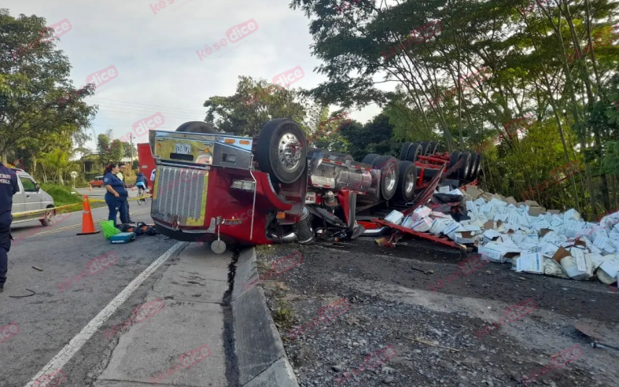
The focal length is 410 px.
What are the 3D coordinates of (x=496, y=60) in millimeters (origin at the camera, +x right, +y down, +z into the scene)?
(7061, -5000, 15447)

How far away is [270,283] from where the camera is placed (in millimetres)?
4524

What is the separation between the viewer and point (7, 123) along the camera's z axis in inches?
695

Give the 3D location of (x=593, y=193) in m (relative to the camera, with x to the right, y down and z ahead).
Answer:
(7.01, -0.01, 10.11)

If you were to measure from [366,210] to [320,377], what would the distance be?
22.2ft

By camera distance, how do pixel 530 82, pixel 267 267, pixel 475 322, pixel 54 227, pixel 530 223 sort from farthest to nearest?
pixel 530 82 > pixel 54 227 > pixel 530 223 > pixel 267 267 > pixel 475 322

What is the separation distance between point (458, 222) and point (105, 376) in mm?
6800

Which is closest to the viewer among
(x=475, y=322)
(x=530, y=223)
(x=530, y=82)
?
(x=475, y=322)

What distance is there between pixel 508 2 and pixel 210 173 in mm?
10130

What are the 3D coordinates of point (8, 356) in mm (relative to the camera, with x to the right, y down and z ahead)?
(-2060, 1116, 2802)

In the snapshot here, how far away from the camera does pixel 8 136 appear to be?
1699cm

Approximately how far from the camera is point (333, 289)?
4.60 meters

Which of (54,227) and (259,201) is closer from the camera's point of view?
(259,201)

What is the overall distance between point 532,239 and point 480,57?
1129 centimetres

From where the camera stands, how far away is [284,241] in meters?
6.78

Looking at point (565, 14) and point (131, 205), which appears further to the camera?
point (131, 205)

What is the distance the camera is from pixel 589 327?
3.78 metres

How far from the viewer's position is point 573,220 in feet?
26.2

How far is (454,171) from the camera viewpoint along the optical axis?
12.3m

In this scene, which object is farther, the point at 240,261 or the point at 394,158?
the point at 394,158

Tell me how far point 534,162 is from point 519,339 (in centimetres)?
1241

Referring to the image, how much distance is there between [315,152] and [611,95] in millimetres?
4912

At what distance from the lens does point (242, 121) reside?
3183 centimetres
